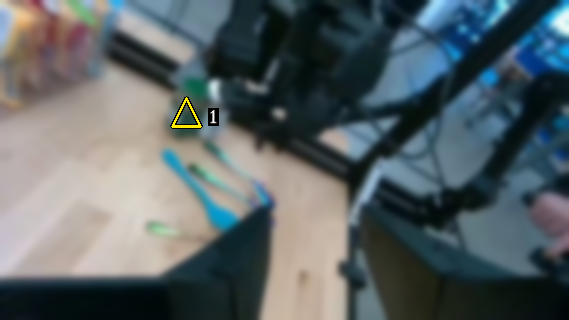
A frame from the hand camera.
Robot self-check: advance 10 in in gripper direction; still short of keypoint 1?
yes

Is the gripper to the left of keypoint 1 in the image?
no

